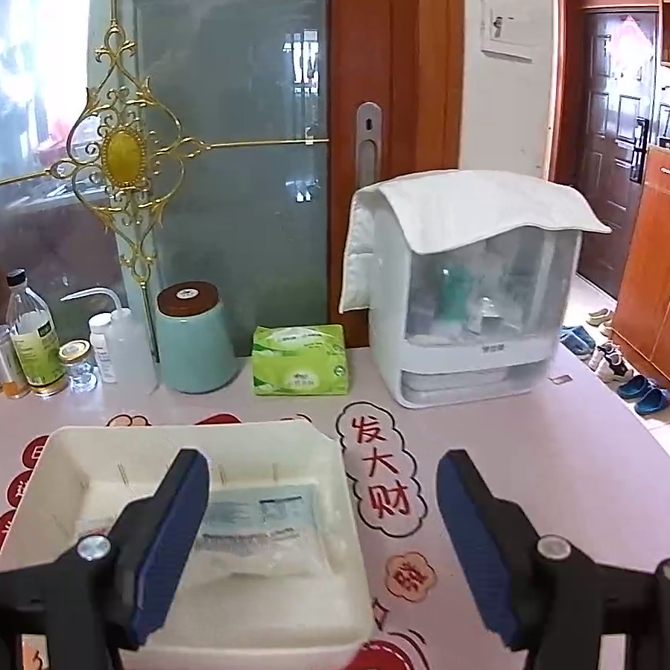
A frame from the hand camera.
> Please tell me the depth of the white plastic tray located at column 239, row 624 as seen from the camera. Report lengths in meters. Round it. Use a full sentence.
From the viewpoint of this photo, the white plastic tray located at column 239, row 624 is 0.33 m away.
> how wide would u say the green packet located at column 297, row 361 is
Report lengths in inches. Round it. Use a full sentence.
The green packet located at column 297, row 361 is approximately 5 in in width.
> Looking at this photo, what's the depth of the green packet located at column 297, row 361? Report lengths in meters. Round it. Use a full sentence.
Looking through the camera, the green packet located at column 297, row 361 is about 0.60 m away.
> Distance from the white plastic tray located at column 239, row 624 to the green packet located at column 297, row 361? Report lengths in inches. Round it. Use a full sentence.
The green packet located at column 297, row 361 and the white plastic tray located at column 239, row 624 sit about 14 in from each other.
